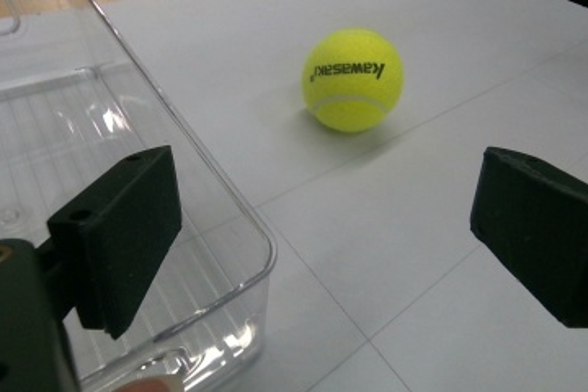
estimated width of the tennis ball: 0.062 m.
